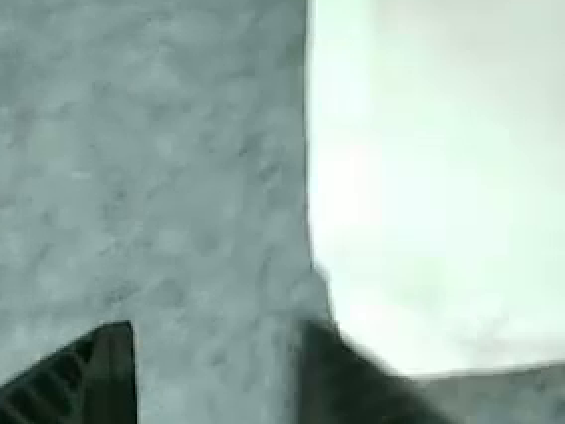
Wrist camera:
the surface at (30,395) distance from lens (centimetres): 11.0
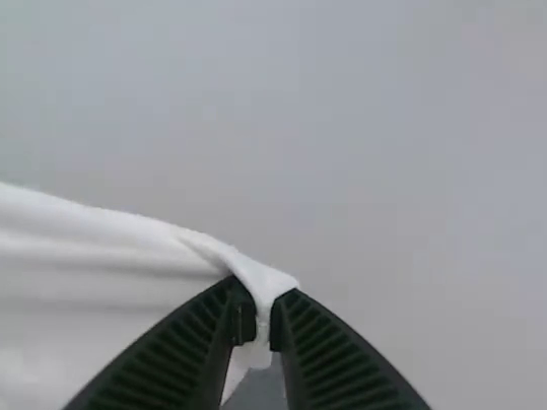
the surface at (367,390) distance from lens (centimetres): 8.8
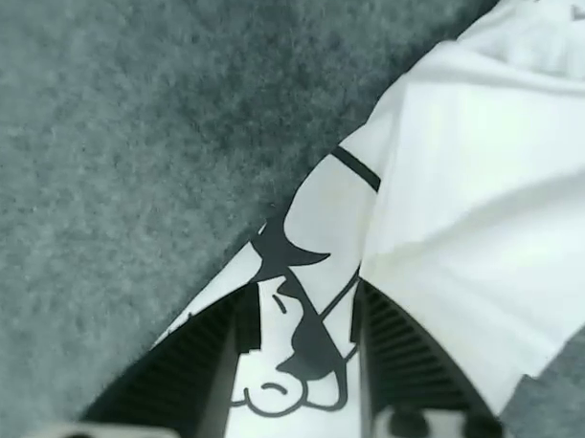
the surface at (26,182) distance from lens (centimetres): 20.1
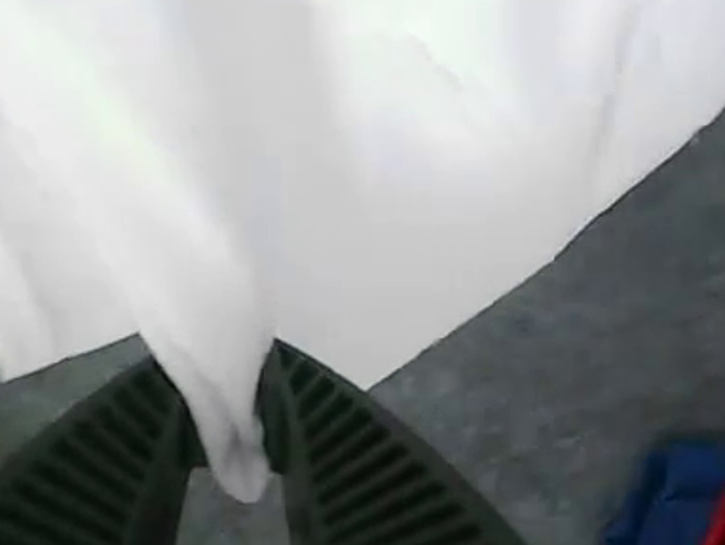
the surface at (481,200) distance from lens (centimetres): 21.3
